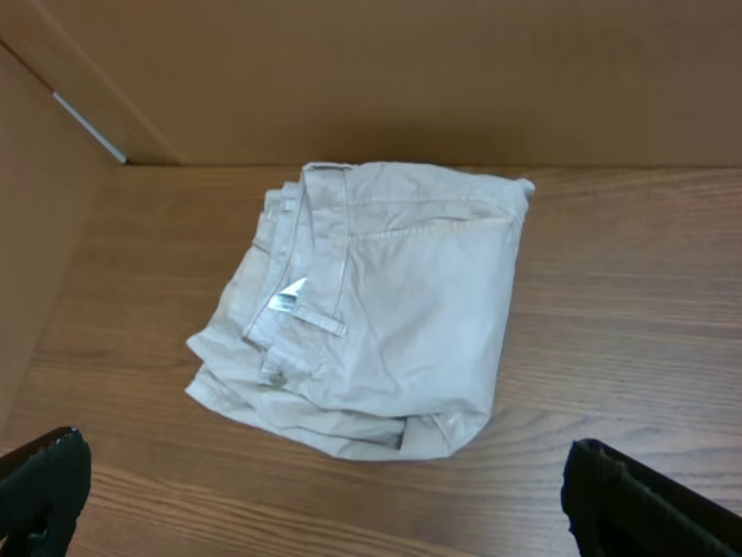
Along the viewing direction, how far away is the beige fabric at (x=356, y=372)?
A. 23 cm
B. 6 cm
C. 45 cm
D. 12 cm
C. 45 cm
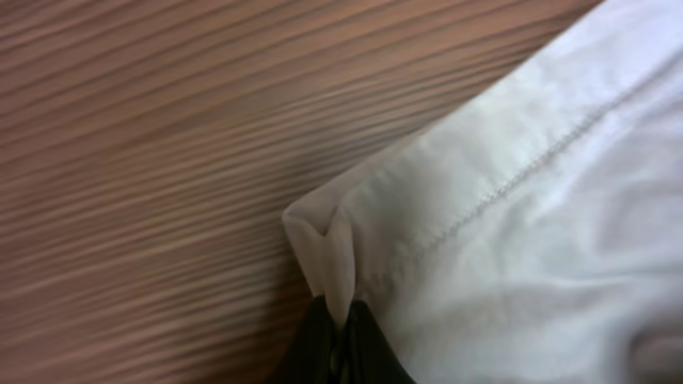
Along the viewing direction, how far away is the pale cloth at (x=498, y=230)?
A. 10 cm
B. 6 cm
A. 10 cm
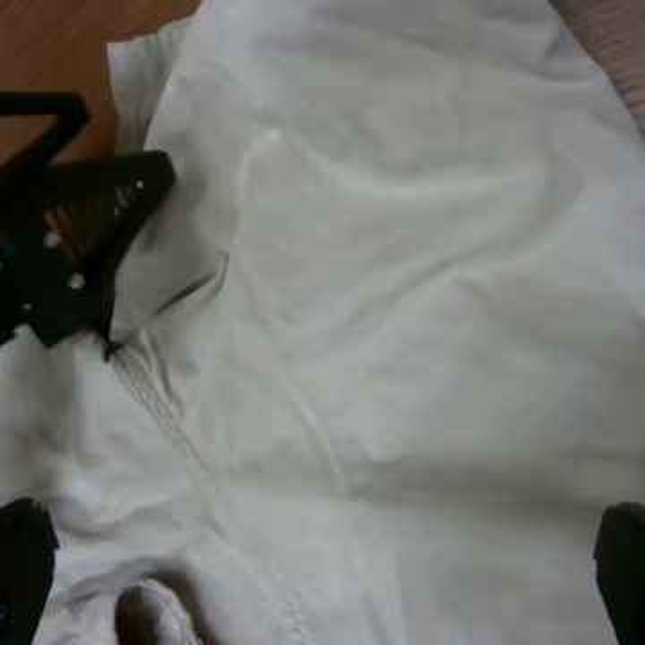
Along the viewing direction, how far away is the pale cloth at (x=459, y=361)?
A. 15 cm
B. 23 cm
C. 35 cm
B. 23 cm
